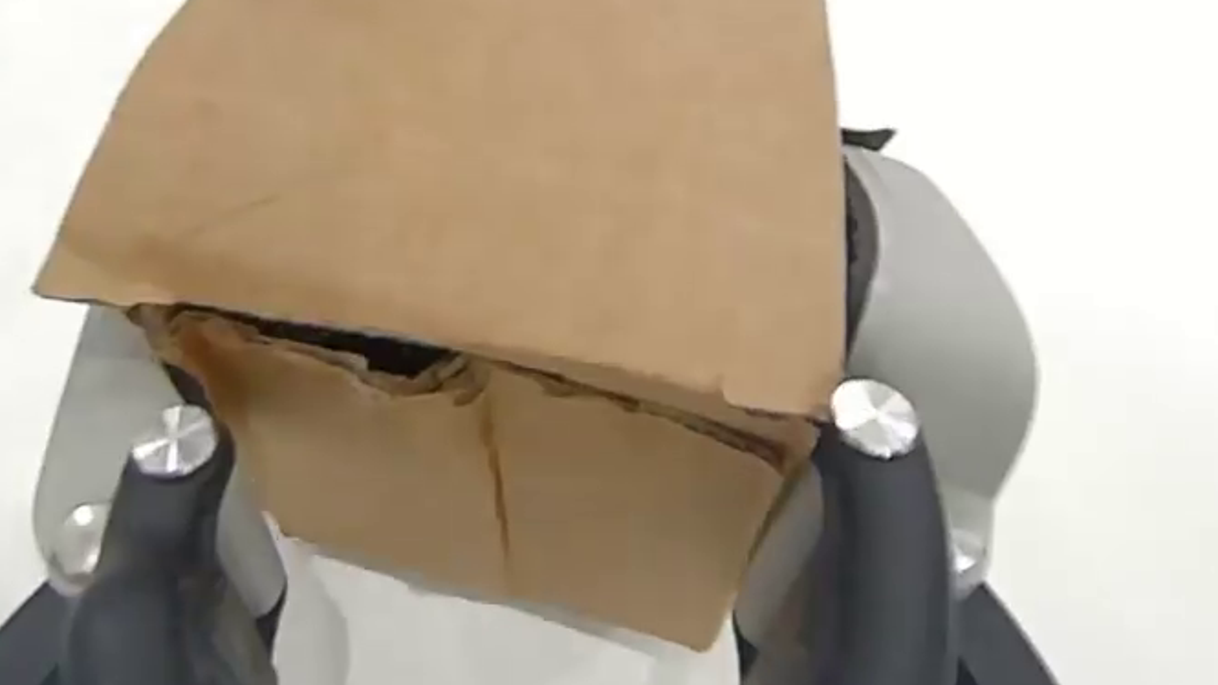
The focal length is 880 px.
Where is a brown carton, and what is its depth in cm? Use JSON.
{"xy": [548, 156], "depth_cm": 9.1}
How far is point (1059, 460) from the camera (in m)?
0.175
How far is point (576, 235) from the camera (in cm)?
8.5
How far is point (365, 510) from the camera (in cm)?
11.6
